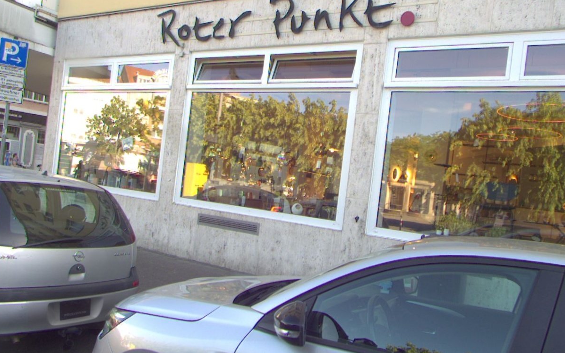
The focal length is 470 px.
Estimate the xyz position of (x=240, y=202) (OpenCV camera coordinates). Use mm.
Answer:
(-848, 513, 9307)

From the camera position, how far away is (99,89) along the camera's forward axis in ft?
31.2

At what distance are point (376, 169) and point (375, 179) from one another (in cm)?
14

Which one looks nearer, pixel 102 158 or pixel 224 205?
pixel 224 205

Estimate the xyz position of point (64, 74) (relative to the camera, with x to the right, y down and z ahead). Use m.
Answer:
(-4.69, -2.10, 10.17)

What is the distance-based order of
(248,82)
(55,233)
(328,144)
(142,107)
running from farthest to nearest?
(142,107), (328,144), (248,82), (55,233)

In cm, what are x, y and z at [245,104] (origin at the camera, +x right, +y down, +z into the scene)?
(-124, -228, 1555)

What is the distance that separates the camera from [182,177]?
27.1 ft

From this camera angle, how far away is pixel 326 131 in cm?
1297

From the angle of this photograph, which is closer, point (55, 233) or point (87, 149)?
point (55, 233)

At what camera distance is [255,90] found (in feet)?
24.8

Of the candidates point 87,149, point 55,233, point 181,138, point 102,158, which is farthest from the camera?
point 87,149

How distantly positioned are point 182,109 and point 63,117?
3436mm

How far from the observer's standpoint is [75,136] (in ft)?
34.3

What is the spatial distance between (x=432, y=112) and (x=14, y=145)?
23.0 m

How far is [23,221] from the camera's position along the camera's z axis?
376cm

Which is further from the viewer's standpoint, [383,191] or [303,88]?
[303,88]

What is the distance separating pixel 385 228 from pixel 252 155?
77.8 ft

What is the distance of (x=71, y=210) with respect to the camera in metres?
3.76

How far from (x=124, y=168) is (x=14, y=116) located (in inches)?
779

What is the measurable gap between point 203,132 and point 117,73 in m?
2.23

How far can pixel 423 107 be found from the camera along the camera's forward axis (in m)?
11.6

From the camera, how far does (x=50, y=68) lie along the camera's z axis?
1146 cm
